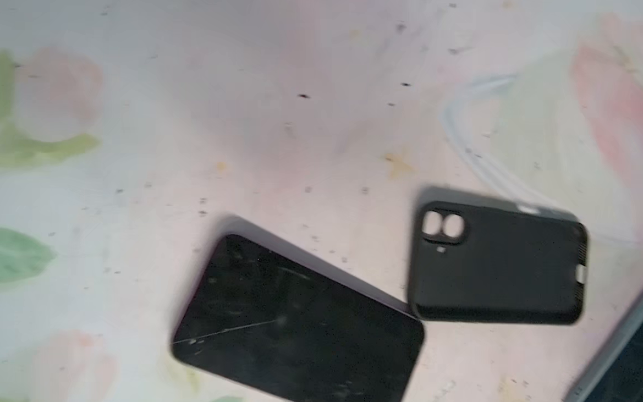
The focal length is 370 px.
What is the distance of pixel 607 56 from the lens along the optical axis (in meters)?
0.299

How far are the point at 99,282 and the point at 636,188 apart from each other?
1.316 feet

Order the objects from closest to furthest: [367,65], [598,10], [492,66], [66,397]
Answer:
1. [66,397]
2. [367,65]
3. [492,66]
4. [598,10]

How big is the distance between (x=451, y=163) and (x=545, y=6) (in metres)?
0.144

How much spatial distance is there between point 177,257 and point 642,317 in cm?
35.6

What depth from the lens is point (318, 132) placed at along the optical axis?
9.03 inches

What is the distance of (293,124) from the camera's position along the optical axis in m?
0.226

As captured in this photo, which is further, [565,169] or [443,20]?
[565,169]

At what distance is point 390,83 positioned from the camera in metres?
0.244

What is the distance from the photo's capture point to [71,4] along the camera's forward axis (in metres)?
0.196

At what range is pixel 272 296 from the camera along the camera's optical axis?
0.209 meters

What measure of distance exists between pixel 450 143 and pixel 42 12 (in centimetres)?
24.2

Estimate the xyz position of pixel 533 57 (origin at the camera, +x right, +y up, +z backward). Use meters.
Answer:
(0.161, 0.101, -0.278)

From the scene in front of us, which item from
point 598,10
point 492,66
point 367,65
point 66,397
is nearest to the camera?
point 66,397

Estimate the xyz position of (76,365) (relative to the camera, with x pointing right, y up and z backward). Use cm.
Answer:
(-12.4, -7.8, -19.0)

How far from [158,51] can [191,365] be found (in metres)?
0.159

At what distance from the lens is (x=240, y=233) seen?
21.6 centimetres

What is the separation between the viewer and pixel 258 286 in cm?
20.7

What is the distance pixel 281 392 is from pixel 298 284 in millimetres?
58

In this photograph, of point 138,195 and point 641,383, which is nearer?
point 138,195

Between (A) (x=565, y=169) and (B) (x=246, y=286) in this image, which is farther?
(A) (x=565, y=169)

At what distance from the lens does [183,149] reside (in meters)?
0.208

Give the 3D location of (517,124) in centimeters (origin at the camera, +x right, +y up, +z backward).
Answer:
(14.7, 5.2, -27.2)
